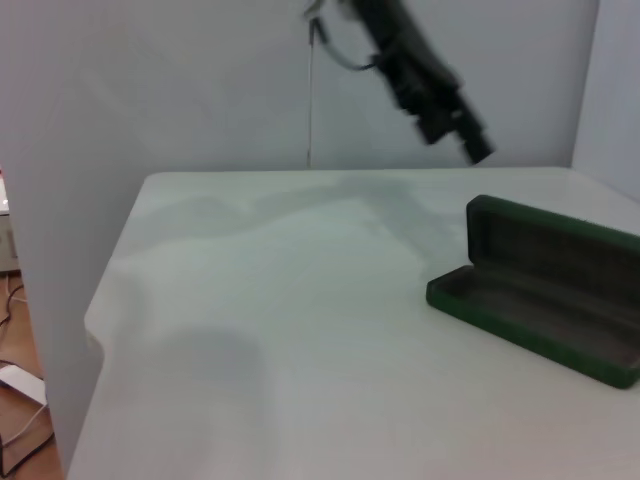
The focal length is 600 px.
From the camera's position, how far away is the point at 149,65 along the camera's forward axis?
29.41 inches

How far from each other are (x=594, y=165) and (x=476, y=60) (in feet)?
0.706

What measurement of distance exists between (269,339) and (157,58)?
0.461 metres

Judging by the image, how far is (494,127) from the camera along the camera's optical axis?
2.868 ft

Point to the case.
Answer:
(545, 290)

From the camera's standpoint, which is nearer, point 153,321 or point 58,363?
point 153,321

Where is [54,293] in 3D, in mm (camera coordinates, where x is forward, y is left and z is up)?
(840, 374, -71)

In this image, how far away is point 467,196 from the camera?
2.449 ft

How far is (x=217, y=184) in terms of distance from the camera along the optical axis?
0.724 meters

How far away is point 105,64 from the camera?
2.445 ft

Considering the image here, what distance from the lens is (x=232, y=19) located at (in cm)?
74.1

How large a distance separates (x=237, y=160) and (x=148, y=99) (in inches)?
5.22

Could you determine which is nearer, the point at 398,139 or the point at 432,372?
the point at 432,372

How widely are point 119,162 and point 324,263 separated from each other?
1.269 feet

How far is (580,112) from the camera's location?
0.871 metres

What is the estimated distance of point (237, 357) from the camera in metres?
0.409

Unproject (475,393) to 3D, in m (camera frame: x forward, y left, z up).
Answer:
(0.392, -0.096, -0.098)
